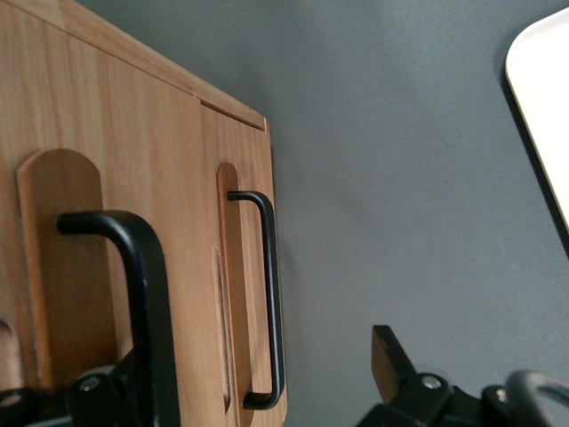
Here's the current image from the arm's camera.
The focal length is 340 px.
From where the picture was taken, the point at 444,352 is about 356 mm away.
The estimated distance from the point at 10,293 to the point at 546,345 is 420 mm.
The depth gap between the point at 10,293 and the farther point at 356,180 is 256 mm.
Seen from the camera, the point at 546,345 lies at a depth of 331 mm.
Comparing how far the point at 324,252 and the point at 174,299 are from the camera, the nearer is the point at 174,299.
